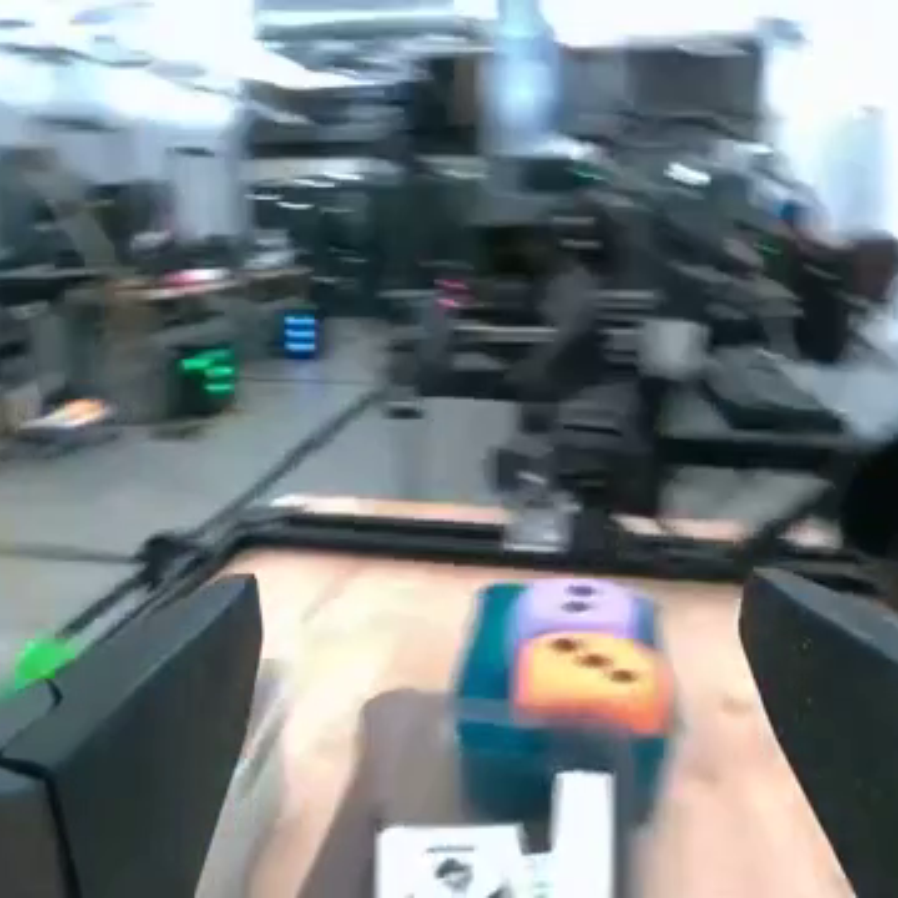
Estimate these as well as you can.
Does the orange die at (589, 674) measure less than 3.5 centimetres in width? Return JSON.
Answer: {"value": false}
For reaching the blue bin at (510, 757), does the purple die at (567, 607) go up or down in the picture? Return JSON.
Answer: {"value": "down"}
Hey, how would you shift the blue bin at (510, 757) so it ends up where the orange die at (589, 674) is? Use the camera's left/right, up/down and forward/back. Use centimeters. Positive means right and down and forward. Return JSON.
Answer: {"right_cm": 4.7, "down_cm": -4.0, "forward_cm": 1.8}
